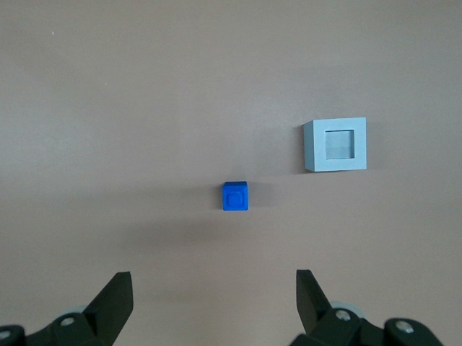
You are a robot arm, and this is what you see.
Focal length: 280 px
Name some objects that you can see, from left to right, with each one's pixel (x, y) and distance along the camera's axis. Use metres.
blue cube: [234, 194]; 0.514 m
blue cube: [338, 144]; 0.490 m

